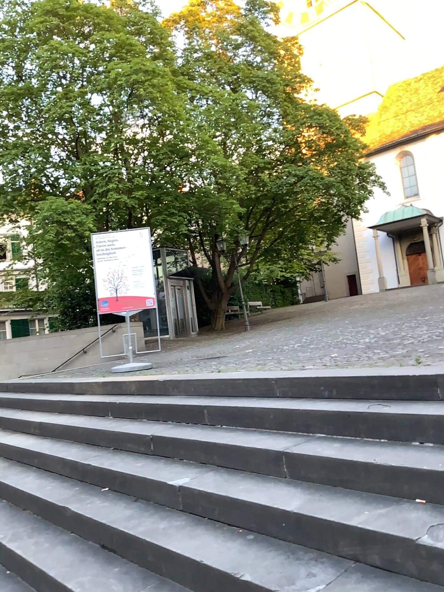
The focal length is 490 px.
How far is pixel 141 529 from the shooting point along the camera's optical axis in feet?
8.48

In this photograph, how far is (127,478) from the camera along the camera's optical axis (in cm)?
323

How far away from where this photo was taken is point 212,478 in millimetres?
2793

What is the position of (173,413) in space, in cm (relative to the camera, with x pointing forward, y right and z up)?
(405, -39, -102)

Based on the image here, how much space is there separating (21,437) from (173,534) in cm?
281

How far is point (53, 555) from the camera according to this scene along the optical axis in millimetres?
2783

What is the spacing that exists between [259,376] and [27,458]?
7.26ft

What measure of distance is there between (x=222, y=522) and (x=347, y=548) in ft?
2.45

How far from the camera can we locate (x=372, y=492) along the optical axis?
7.30 ft

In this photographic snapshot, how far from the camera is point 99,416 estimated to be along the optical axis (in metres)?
4.73

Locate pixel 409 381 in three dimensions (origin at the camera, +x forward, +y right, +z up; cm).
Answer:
(276, 106, -52)

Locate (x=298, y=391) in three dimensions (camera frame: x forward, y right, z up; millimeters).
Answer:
(3414, 537, -703)

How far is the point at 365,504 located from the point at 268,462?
69 centimetres

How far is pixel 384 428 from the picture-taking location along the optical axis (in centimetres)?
256

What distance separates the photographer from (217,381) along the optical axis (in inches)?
164

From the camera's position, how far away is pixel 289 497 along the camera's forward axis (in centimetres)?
233

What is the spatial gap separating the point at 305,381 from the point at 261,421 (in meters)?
0.41
